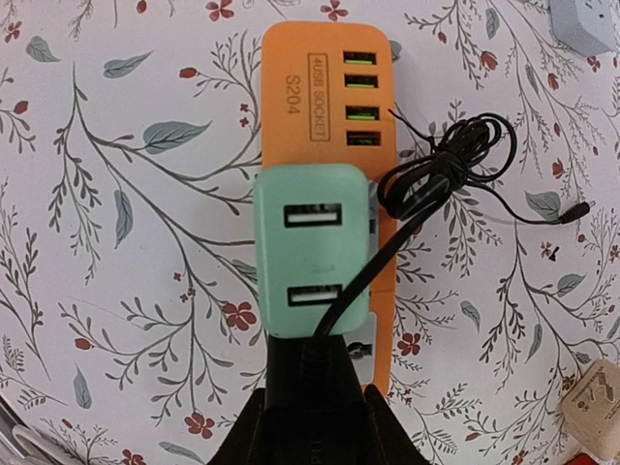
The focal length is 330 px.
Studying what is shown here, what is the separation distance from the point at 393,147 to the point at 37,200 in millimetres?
173

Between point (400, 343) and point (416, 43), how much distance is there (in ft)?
0.503

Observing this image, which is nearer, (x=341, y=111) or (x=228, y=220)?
(x=341, y=111)

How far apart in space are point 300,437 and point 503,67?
196mm

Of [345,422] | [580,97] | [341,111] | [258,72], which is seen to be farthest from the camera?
[580,97]

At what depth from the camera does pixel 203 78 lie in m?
0.134

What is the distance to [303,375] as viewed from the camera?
78mm

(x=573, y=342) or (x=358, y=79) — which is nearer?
(x=358, y=79)

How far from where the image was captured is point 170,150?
0.446ft

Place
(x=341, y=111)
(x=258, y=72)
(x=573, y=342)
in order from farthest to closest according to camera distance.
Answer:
1. (x=573, y=342)
2. (x=258, y=72)
3. (x=341, y=111)

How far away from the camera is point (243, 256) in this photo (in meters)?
0.146

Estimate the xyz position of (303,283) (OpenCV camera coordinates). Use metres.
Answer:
(-0.002, 0.012, 0.078)

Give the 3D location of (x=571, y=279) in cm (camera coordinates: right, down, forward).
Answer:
(17.3, 3.2, 17.2)

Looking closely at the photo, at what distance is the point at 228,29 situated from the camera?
0.131 m

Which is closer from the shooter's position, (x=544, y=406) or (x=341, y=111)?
(x=341, y=111)

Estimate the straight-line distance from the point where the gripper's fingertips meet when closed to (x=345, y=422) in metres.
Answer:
0.024

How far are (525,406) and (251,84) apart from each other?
26.9cm

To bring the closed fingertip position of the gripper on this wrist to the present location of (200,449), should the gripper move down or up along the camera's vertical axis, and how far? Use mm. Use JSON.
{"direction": "down", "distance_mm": 74}

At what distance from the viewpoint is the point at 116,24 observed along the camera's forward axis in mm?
123

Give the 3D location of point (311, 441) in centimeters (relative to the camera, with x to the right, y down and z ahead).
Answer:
(0.0, 5.2, 7.1)

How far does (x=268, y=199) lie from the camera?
75 mm

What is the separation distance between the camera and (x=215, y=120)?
137 millimetres

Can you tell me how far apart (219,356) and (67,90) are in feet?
0.509

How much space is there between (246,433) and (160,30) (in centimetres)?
16.6

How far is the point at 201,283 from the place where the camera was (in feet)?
0.476

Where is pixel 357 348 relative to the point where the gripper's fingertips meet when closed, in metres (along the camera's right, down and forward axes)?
(0.016, -0.009, 0.025)

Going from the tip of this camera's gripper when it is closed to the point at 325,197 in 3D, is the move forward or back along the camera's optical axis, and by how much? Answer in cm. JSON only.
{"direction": "back", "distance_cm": 1.7}
